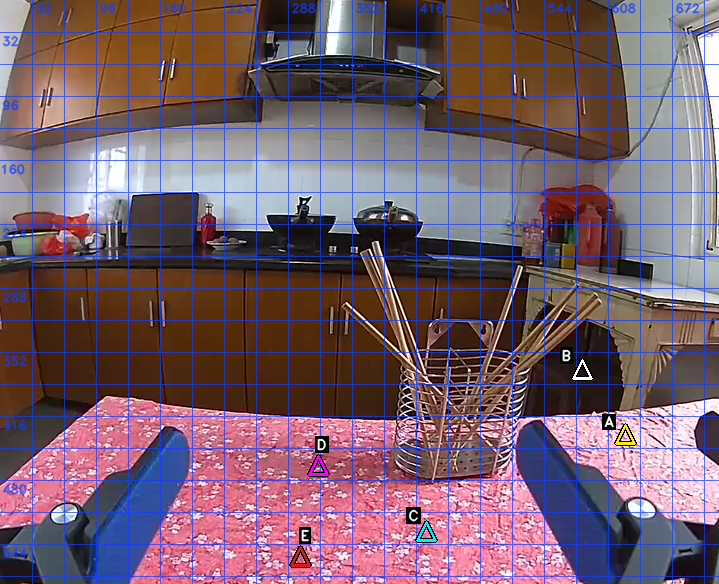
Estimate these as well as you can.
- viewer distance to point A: 474 millimetres
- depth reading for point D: 408 millimetres
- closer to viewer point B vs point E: point E
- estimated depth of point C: 304 millimetres
